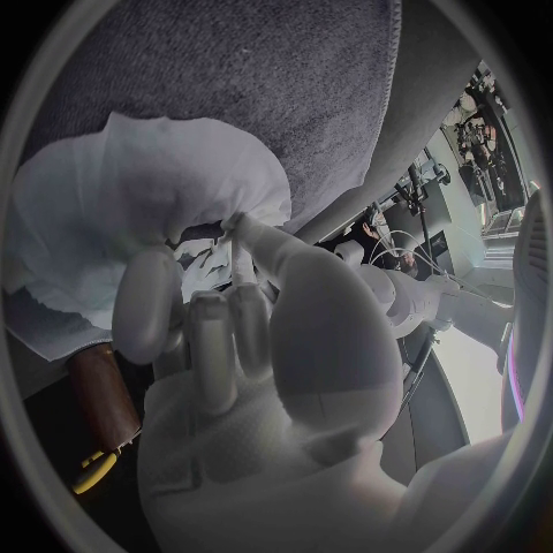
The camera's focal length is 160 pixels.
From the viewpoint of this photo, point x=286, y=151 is 7.8 cm away.
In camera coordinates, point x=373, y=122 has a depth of 7.8 cm.
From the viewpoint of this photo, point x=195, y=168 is 5.5 cm away.
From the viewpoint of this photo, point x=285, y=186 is 10.9 cm away.
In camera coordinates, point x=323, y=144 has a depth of 8.6 cm.
